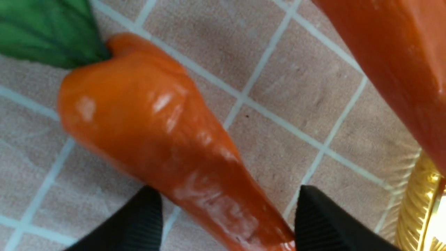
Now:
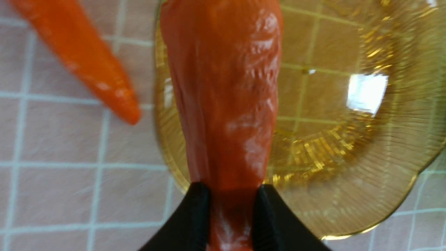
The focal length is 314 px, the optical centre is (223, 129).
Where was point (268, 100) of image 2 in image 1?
moved
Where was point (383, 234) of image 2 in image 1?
out of view
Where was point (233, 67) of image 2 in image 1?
moved
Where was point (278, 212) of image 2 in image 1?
on the gripper
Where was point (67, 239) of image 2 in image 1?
out of view
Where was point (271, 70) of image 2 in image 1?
moved
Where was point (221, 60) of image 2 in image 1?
moved
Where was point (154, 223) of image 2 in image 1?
out of view
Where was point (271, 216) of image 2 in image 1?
on the gripper
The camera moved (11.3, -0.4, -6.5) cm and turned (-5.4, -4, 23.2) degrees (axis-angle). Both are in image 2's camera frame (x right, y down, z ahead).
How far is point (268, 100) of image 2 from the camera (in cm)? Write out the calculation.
In image 1: it moved, so can't triangulate
Depth by eye ≈ 9.4 cm
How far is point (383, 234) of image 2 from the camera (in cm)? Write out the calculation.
In image 1: out of view, so can't triangulate
Depth by eye ≈ 32.0 cm
